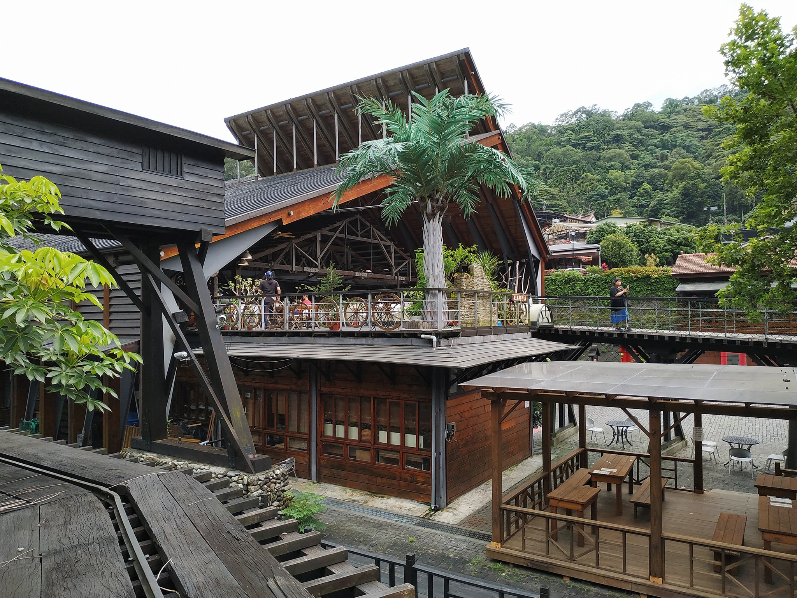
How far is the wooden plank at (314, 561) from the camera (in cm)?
267.6
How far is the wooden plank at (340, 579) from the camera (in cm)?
249.4
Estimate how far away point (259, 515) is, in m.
3.141
